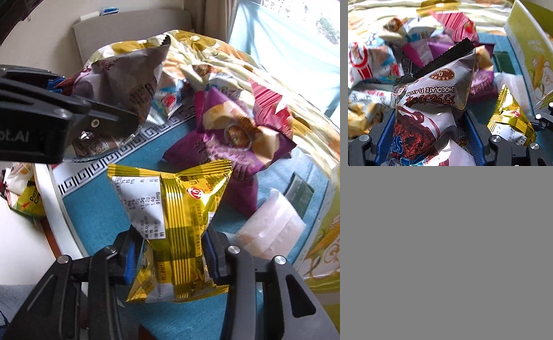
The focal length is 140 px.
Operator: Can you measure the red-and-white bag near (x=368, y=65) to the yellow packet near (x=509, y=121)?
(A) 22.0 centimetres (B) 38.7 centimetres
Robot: (A)
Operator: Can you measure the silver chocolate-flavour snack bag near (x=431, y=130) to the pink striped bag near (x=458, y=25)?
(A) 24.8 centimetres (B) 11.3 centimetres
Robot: (A)
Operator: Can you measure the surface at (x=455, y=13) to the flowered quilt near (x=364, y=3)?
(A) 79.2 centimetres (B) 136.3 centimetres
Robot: (A)
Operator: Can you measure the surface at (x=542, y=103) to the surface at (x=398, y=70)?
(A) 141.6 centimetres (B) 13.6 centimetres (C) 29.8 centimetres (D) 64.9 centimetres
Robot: (C)
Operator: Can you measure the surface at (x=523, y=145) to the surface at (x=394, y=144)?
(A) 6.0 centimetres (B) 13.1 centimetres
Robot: (B)
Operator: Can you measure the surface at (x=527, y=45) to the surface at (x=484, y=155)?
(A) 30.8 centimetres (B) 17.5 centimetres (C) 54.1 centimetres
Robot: (A)
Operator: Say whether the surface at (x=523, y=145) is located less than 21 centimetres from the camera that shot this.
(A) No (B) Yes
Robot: (B)
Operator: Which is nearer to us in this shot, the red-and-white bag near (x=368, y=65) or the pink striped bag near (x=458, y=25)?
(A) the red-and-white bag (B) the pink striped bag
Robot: (A)
